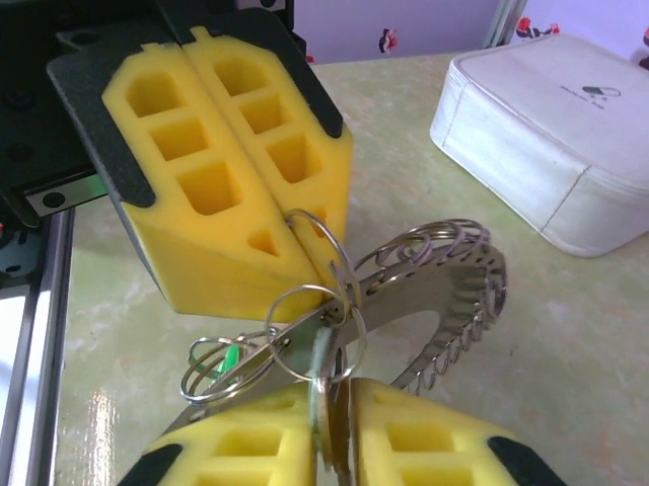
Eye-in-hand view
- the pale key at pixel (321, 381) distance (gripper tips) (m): 0.021
